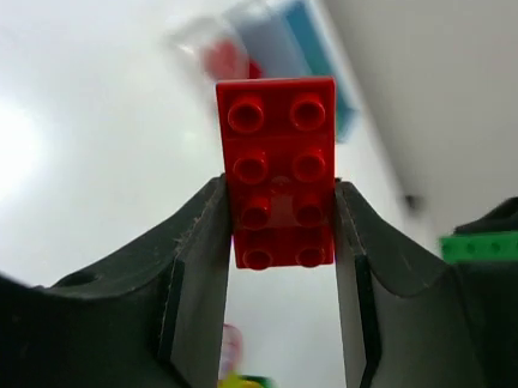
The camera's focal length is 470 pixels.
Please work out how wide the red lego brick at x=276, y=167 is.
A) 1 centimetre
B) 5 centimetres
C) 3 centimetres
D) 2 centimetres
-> C
